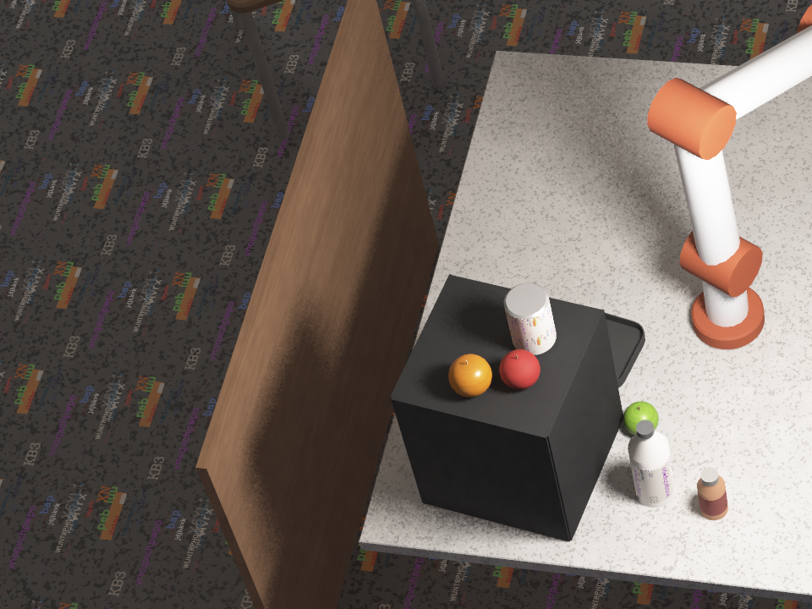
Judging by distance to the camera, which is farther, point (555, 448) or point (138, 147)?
point (138, 147)

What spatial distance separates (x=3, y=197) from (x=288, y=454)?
150.3cm

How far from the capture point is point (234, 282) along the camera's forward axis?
587.3 cm

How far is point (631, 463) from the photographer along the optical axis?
4470 mm

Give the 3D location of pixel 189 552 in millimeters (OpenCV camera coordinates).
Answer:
(-449, 514, 5464)

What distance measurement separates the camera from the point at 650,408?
4.61 meters

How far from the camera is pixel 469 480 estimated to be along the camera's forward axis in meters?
4.49

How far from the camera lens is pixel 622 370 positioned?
472.3cm

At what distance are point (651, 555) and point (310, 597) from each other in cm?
90.4

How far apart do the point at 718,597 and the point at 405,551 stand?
871 mm

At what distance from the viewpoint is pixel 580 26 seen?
20.197 ft

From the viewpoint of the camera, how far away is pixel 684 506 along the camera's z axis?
453.6 centimetres

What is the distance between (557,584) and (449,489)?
0.80m

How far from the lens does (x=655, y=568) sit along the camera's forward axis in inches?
176.07

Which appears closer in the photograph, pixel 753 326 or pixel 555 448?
pixel 555 448

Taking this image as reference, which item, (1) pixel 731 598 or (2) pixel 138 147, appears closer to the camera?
(1) pixel 731 598

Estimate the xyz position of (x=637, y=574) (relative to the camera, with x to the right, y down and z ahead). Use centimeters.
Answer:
(39.2, 45.8, 447.4)
